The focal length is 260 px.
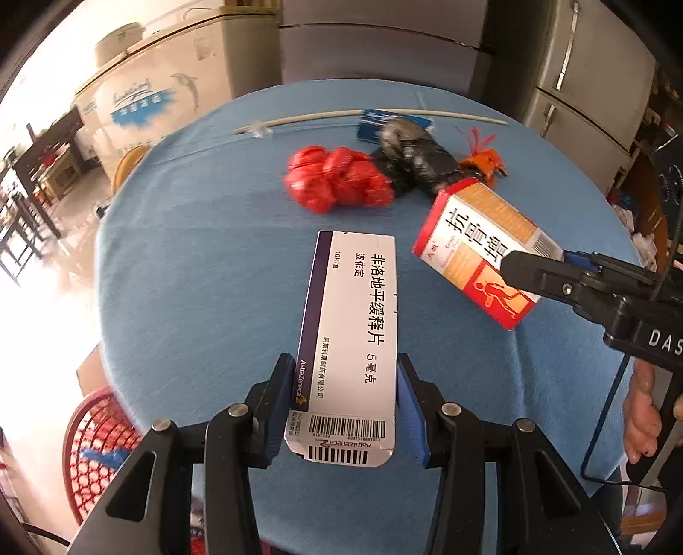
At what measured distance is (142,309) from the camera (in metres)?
0.161

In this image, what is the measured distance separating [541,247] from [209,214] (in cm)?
26.4

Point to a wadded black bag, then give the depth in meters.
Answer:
[414, 162], 0.211 meters

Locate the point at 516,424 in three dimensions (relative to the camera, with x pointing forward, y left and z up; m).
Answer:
(0.064, -0.058, -0.044)

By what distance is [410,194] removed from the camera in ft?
0.759

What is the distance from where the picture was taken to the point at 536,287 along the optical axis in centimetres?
10.8

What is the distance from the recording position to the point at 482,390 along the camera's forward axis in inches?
5.52

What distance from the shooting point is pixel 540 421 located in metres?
0.125

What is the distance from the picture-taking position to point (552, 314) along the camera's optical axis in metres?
0.169

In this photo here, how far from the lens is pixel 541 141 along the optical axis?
1.353 feet

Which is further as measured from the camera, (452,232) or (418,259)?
(418,259)

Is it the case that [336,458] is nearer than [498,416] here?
Yes

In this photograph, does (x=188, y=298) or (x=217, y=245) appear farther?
(x=217, y=245)

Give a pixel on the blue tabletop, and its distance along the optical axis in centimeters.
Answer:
(192, 265), 18.2 centimeters

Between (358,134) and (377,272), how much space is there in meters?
0.226

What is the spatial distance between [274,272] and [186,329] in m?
0.075

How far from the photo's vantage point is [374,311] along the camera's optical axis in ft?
0.406

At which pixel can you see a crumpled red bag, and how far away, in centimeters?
[337,179], 18.6 centimeters

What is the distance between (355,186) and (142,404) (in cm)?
22.1

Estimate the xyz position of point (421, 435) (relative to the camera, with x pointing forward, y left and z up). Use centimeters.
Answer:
(7.0, -2.5, -4.4)

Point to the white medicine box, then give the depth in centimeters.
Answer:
[350,342], 11.7 centimeters
